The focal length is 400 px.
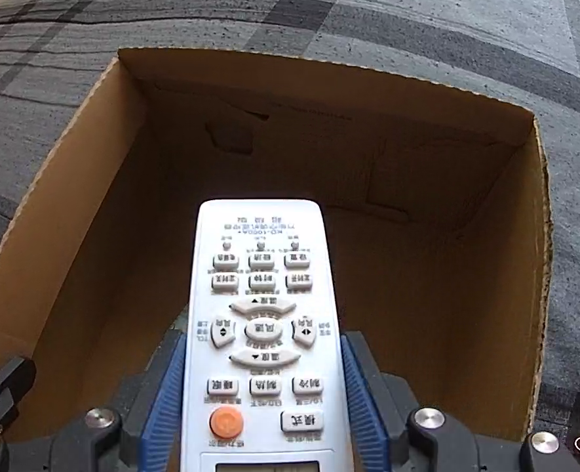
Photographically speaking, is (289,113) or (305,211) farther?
(289,113)

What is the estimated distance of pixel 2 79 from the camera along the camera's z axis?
36.4 centimetres

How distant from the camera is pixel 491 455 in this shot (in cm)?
7.0

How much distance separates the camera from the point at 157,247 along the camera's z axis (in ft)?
0.848

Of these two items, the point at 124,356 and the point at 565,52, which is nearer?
the point at 124,356

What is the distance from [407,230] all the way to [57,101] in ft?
1.119

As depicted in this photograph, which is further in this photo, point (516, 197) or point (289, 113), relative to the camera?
point (289, 113)

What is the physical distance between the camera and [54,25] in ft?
1.323

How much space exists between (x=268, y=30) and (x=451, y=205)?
24.0 cm

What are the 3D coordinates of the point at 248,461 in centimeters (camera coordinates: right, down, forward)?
(-1.0, 5.9, 9.4)

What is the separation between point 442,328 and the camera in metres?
0.226

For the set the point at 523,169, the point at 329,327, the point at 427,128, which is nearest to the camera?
the point at 329,327

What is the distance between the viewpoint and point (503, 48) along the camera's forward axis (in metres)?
0.326

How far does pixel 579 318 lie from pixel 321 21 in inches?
13.14

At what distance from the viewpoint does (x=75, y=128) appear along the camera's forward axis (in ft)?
0.559

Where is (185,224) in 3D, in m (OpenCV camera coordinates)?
(-0.070, -0.008, 0.265)

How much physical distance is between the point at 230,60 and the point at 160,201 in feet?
0.413

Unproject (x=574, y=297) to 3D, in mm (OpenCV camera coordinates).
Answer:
(194, 41, 223)

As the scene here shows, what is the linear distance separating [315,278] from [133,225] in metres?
0.164

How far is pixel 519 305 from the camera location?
13.9cm

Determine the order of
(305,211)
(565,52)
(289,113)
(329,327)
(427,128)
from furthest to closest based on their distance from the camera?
(565,52), (289,113), (427,128), (305,211), (329,327)

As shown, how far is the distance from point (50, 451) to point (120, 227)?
0.183 meters

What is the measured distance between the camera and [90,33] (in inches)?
15.13
